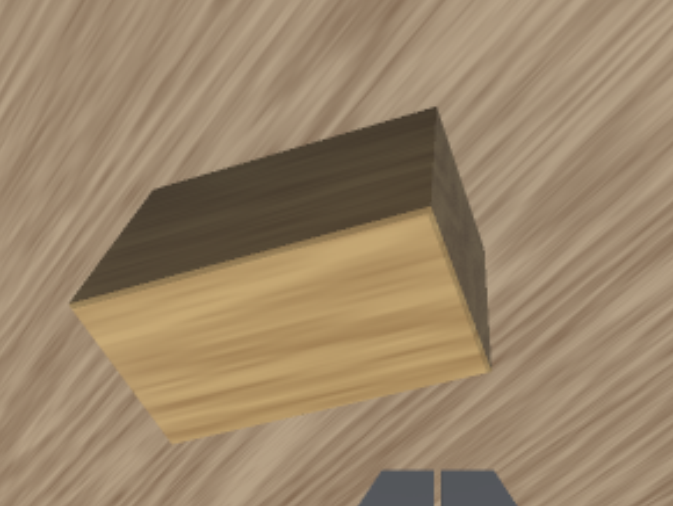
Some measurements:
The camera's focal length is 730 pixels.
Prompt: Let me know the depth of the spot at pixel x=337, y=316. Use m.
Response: 0.123

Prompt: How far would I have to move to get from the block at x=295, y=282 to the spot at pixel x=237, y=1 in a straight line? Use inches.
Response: 2.2

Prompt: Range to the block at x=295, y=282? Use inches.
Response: 4.7

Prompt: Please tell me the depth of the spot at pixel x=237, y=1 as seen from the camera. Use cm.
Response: 14.0

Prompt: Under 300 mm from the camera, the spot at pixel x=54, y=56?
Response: yes

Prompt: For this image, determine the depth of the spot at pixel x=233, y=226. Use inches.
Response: 5.2

